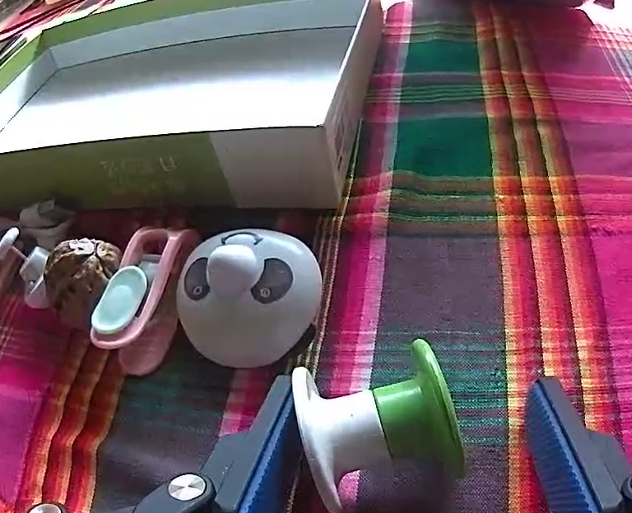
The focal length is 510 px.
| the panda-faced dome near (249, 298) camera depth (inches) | 5.3 |
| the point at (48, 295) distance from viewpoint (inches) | 5.9 |
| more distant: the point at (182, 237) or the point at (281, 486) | point at (182, 237) |
